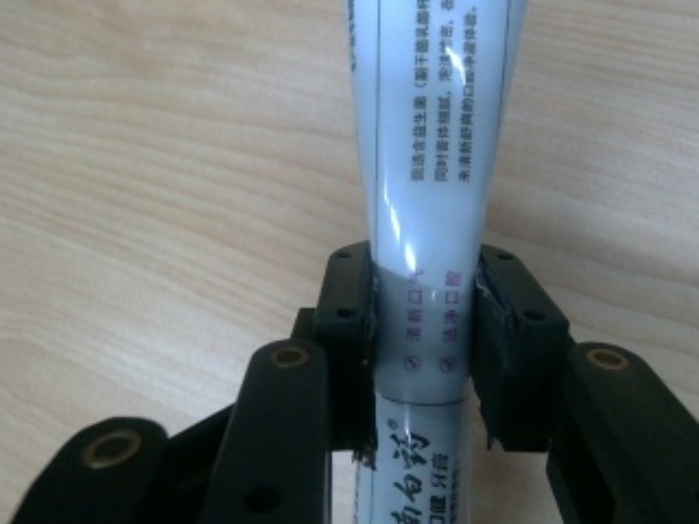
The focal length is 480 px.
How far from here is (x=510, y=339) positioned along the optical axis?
2.94 inches

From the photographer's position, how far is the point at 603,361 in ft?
0.227

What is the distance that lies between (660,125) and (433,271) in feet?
0.397

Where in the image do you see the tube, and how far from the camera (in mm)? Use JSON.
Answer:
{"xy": [435, 143], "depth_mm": 79}

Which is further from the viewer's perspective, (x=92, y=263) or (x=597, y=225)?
(x=92, y=263)

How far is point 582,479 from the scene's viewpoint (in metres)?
0.065

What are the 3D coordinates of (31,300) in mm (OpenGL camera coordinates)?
(-130, -16, -201)

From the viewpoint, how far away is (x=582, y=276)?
6.02 inches

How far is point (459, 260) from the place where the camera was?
0.280 feet

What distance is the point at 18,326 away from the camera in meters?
0.200

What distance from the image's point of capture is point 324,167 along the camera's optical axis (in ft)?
0.586

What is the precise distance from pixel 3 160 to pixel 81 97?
4.5 cm

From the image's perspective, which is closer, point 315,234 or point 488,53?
point 488,53

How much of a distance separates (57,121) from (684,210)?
246 millimetres

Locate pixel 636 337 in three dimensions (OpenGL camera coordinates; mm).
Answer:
(92, -24, -147)

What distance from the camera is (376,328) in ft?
0.296

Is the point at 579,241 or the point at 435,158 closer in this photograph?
the point at 435,158

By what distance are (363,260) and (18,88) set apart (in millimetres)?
208
